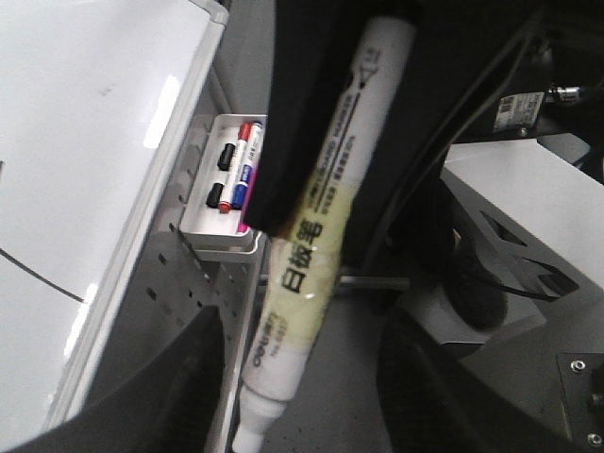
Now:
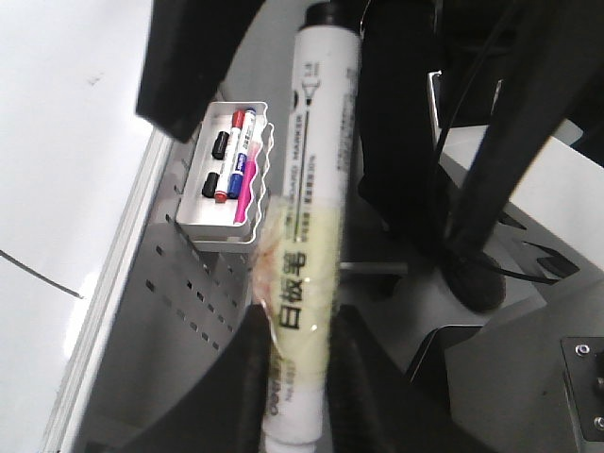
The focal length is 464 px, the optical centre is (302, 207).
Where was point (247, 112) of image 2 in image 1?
[254, 125]
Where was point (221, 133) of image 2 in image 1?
[227, 145]
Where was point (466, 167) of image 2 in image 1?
[469, 183]
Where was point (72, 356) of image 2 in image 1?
[70, 359]
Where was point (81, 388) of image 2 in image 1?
[79, 391]
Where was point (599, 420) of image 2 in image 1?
[593, 437]
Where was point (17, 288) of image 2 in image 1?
[20, 290]
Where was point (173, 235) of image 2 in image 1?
[176, 244]
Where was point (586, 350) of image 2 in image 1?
[582, 366]
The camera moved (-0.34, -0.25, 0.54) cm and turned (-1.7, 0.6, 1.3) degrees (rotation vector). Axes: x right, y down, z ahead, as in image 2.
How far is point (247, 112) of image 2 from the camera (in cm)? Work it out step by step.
Match in image 1: (254, 125)
Lens distortion: small
Without the rotation = (254, 125) rotated by (1.7, -0.6, -1.3) degrees = (247, 112)
Disparity in x = 247 - 247 = 0 px, too small to triangulate
Estimated depth ≈ 64.7 cm
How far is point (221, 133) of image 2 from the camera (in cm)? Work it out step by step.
Match in image 1: (227, 145)
Lens distortion: small
Without the rotation = (227, 145) rotated by (1.7, -0.6, -1.3) degrees = (220, 133)
Disparity in x = 220 - 221 = -1 px, too small to triangulate
Estimated depth ≈ 62.9 cm
